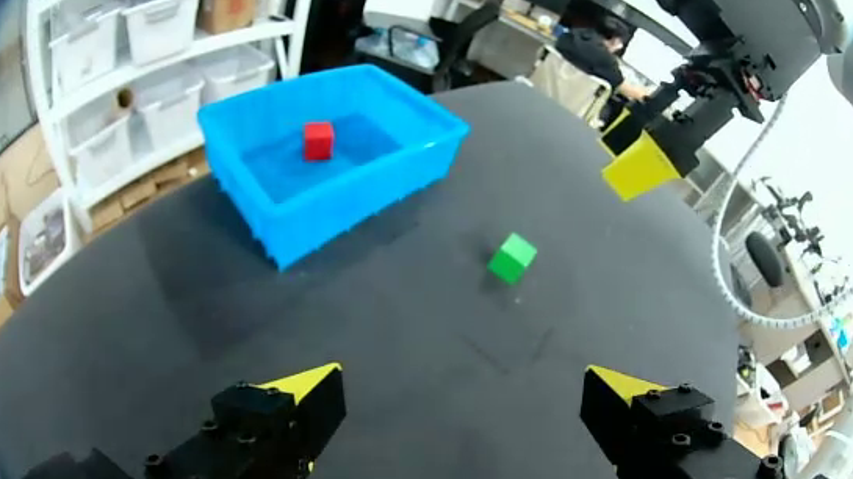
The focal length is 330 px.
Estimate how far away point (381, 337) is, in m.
0.230
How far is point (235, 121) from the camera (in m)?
0.248
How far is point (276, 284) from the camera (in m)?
0.222
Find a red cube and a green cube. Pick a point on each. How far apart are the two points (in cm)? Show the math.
Red cube: at (318, 132), depth ≈ 29.9 cm
Green cube: at (509, 263), depth ≈ 29.9 cm
Offset across the image ≈ 23.1 cm
Depth offset = 29.9 - 29.9 = 0.0 cm
Distance = √(offset across the image² + depth offset²) = √(23.1² + 0.0²) = 23.1 cm
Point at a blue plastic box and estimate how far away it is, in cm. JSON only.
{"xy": [398, 140], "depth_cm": 38.2}
